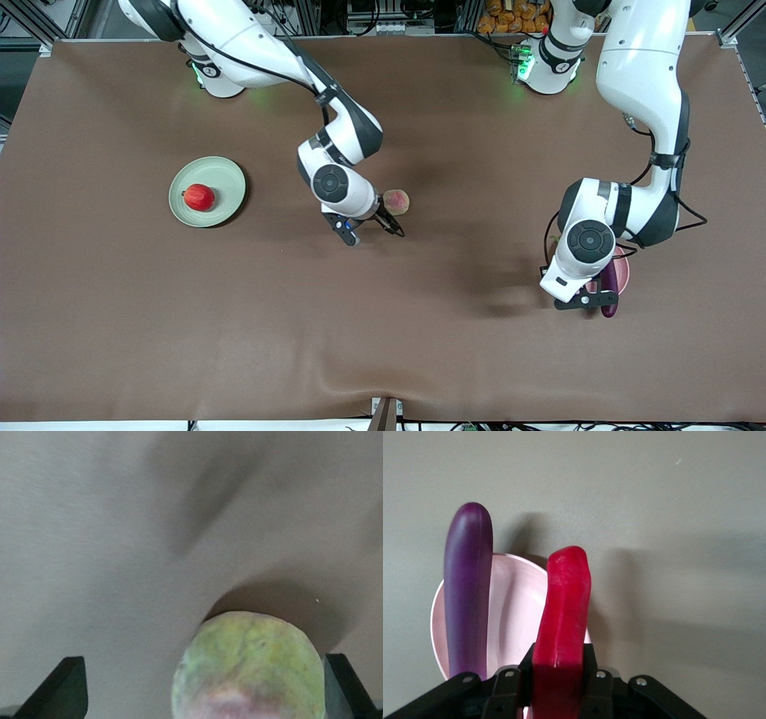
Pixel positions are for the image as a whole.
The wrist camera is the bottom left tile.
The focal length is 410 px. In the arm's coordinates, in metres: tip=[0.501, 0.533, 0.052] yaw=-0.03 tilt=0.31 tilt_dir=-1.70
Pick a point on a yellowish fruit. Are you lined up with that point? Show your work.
Yellowish fruit: pixel (249, 692)
Where the gripper would land: (215, 580)
Gap right in the image: about 0.019 m
Gap up in the image: about -0.028 m
Image right, in the arm's axes = (cos(yaw), sin(yaw)) = (cos(-0.03), sin(-0.03)) = (1.000, -0.030)
Image up, in the arm's axes = (-sin(yaw), cos(yaw)) = (0.030, 1.000)
Move = gap right * image right + gap up * image up = 0.019 * (1.000, -0.030) + (-0.028) * (0.030, 1.000) = (0.018, -0.029) m
Target = tip + move = (0.501, 0.533) + (0.018, -0.029) = (0.519, 0.504) m
Distance to move = sqrt(0.018^2 + (-0.029)^2) = 0.034 m
Lined up (within 0.02 m)? 0.034 >= 0.02, so no
